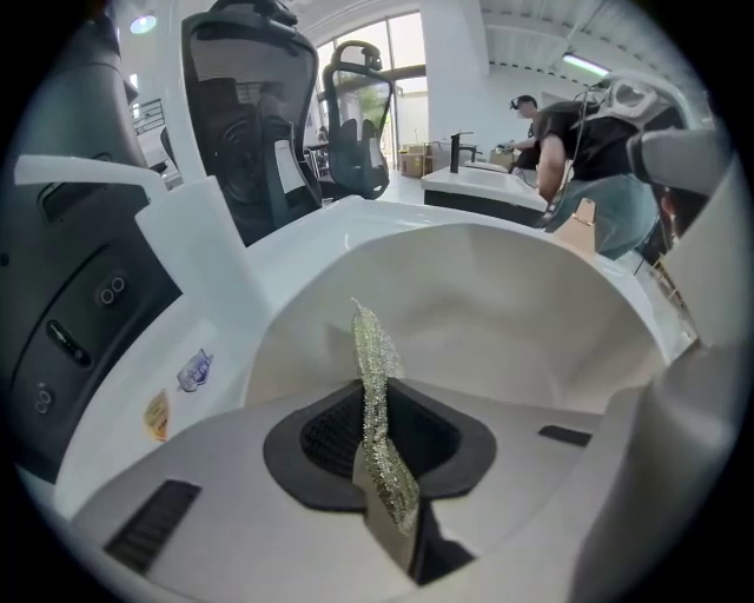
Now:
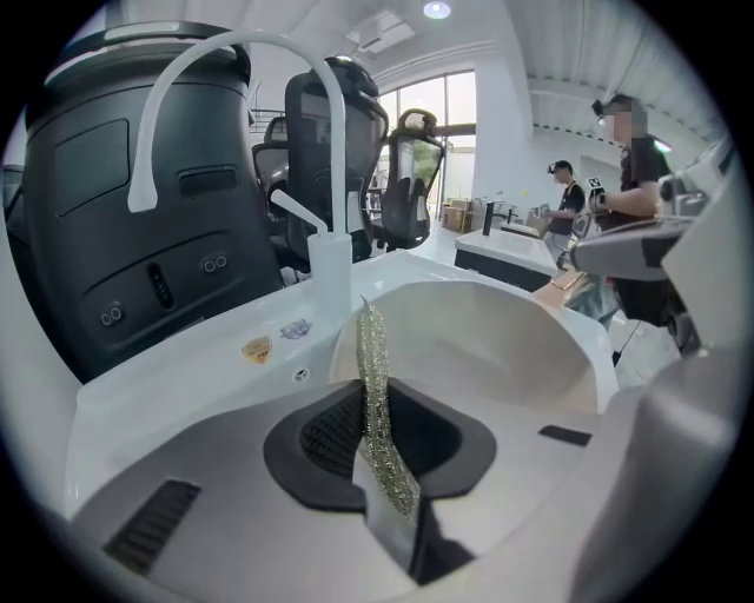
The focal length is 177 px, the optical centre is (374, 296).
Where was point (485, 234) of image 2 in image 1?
[454, 172]
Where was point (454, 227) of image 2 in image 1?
[414, 175]
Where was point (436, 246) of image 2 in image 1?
[399, 195]
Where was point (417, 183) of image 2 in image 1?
[366, 125]
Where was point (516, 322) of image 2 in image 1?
[539, 277]
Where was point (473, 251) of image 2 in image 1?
[444, 190]
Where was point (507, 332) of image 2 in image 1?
[526, 294]
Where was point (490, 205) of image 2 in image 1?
[456, 137]
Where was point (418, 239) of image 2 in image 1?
[377, 189]
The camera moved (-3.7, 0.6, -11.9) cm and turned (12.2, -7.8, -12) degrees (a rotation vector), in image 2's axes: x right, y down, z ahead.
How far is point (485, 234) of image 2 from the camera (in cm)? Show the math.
Same point in image 1: (454, 172)
Lens distortion: too large to triangulate
Depth ≈ 83.3 cm
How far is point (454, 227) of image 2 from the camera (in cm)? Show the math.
Same point in image 1: (414, 175)
Lens distortion: too large to triangulate
Depth ≈ 356.3 cm
